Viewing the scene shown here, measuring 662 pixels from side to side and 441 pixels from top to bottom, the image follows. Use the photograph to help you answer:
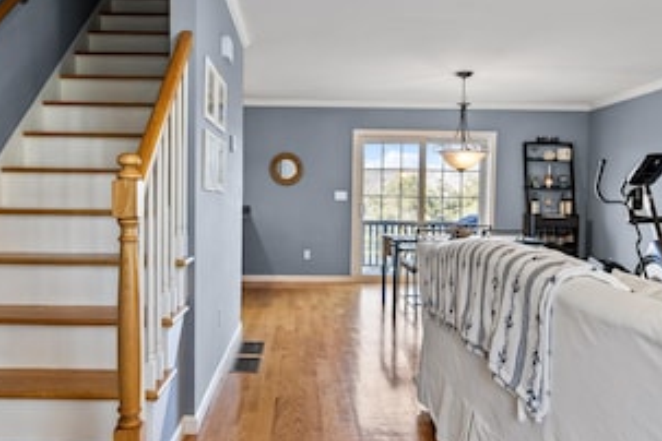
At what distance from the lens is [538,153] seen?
7.72 m

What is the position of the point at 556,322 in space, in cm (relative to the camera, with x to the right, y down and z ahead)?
(59, 27, 154)

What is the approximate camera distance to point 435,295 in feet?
9.02

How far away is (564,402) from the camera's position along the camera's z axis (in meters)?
1.50

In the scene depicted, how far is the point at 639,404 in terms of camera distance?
121 centimetres

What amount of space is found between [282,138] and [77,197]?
194 inches

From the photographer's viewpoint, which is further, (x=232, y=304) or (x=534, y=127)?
(x=534, y=127)

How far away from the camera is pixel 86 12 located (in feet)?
12.2

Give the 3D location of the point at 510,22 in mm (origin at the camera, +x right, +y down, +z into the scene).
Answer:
(1287, -1442, 4216)

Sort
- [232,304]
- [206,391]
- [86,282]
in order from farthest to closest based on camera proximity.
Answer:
[232,304], [206,391], [86,282]

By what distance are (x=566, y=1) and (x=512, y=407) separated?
9.70ft

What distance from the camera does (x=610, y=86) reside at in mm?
6527

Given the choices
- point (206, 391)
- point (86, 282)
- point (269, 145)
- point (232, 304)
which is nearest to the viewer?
point (86, 282)

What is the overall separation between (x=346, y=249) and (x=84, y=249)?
521 cm

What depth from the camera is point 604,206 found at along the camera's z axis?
734cm

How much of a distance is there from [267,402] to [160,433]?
0.97 m

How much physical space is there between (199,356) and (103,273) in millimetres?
622

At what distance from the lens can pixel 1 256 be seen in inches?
93.9

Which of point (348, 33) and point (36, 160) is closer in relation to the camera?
point (36, 160)

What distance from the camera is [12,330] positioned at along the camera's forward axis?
207 centimetres

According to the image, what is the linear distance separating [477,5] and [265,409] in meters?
2.88

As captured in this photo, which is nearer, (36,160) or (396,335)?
(36,160)

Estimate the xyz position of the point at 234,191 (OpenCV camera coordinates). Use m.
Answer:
(-0.68, -0.20, 3.87)
